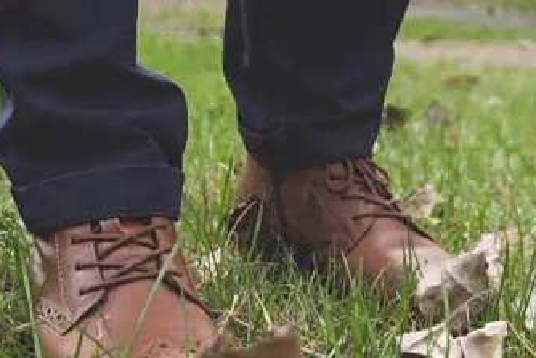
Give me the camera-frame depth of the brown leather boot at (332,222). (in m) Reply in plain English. 1.62 m from the camera.
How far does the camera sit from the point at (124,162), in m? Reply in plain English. Approximately 1.44 m.
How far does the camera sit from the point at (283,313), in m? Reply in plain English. Roughly 1.50 m.
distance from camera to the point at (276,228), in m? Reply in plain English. Somewhere near 1.66 m.
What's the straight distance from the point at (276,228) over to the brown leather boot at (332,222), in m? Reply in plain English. Around 0.06 m.
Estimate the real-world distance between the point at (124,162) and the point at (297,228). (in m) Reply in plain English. About 0.26 m.
